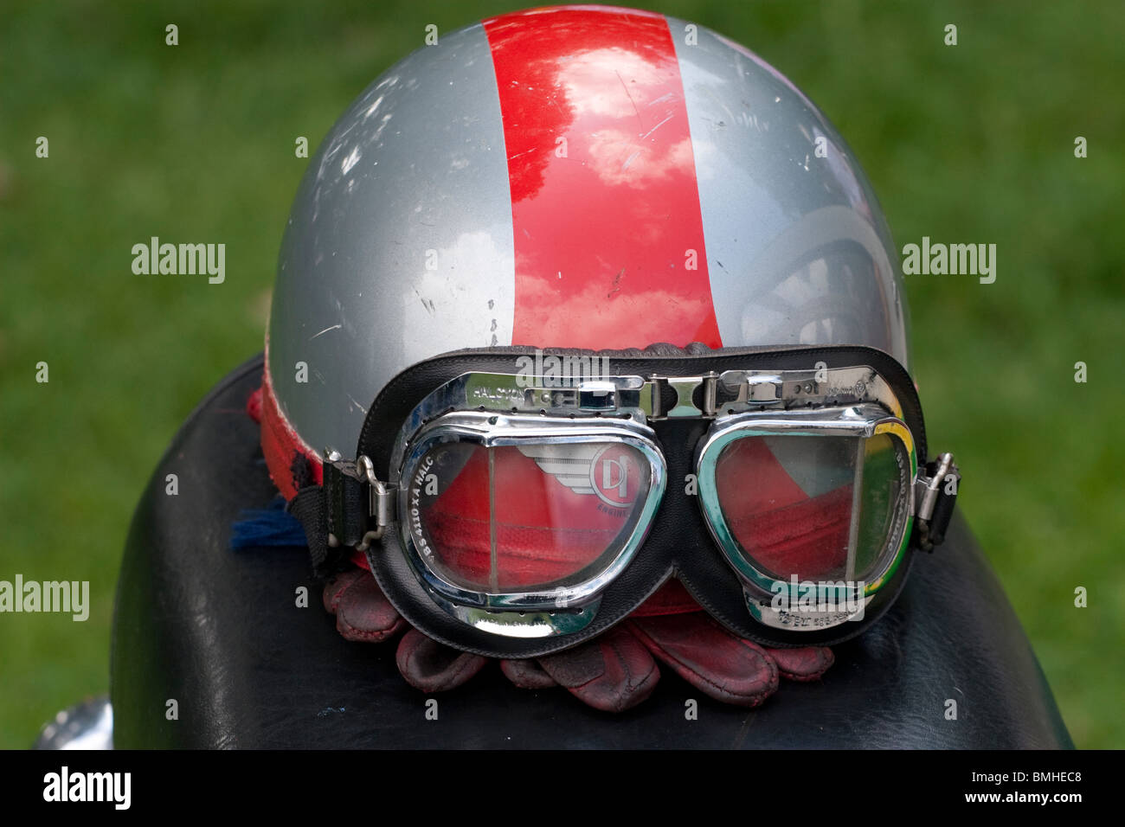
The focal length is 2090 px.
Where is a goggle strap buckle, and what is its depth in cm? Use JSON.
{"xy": [355, 502], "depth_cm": 63.0}
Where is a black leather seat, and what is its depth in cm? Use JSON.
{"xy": [361, 695], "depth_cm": 63.9}
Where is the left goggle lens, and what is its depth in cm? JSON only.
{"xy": [525, 511], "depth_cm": 62.3}
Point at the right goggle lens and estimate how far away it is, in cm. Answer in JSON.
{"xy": [813, 503], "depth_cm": 63.6}
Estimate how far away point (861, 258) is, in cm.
65.8
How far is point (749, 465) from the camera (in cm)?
62.5
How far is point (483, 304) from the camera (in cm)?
62.4
